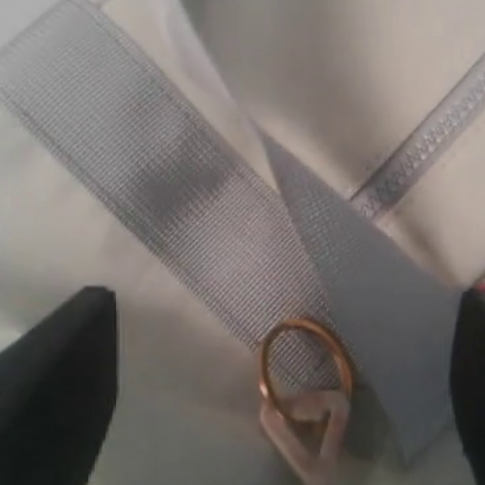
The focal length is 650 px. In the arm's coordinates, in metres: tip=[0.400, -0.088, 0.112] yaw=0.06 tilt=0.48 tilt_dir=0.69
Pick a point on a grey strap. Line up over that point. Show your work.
Grey strap: at (153, 179)
Going straight down, the gripper lands at: (199, 254)
Gap right in the image ≈ -0.012 m
Gap up in the image ≈ 0.020 m
Image right, in the arm's axes = (cos(yaw), sin(yaw)) = (cos(0.06), sin(0.06)) = (0.998, 0.060)
Image up, in the arm's axes = (-sin(yaw), cos(yaw)) = (-0.060, 0.998)
Move = gap right × image right + gap up × image up = -0.012 × (0.998, 0.060) + 0.020 × (-0.060, 0.998) = (-0.013, 0.019) m
Target = tip + move = (0.400, -0.088) + (-0.013, 0.019) = (0.387, -0.069) m
Distance to move = √((-0.013)² + 0.019²) = 0.023 m
Lined up to begin with (within 0.02 m)? 0.023 ≥ 0.02, so no
